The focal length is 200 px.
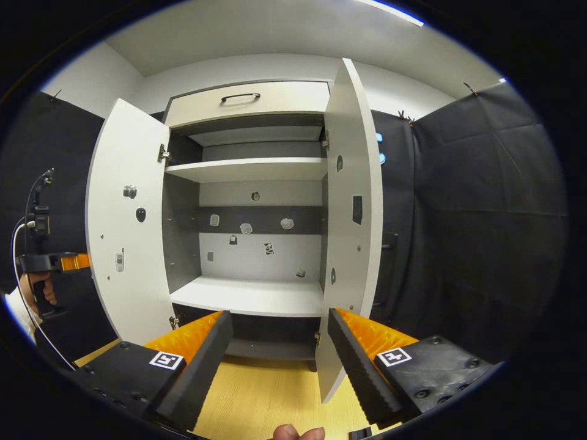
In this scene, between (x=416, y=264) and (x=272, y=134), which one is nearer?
(x=272, y=134)

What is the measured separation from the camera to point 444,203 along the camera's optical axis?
71.8cm

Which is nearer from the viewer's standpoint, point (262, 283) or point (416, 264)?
point (262, 283)

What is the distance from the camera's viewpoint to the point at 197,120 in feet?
1.36

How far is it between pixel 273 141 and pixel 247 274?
58.7 cm

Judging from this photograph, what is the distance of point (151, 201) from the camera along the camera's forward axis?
1.287ft

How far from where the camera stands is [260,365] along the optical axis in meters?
0.52

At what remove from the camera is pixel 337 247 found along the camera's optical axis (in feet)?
1.16

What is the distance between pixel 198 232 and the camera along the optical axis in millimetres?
697

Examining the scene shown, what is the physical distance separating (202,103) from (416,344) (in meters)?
0.65

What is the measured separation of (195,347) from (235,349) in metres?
0.59

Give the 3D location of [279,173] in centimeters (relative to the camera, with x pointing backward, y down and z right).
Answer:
(-58.8, -16.1, -4.3)

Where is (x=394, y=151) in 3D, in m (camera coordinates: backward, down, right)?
(-0.920, -0.423, 0.562)

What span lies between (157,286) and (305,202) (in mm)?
578

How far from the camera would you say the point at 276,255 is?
723 mm

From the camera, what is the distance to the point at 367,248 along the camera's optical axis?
0.21 metres

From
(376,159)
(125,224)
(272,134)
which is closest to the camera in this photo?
(376,159)

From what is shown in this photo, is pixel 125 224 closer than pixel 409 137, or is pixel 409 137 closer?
pixel 125 224

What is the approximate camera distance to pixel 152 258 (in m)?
0.39

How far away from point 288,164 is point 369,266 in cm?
35.9

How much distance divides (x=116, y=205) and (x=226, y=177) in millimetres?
392

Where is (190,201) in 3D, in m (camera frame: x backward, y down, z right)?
(-0.624, -0.075, -0.363)

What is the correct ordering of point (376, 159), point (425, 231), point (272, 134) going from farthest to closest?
point (425, 231) → point (272, 134) → point (376, 159)
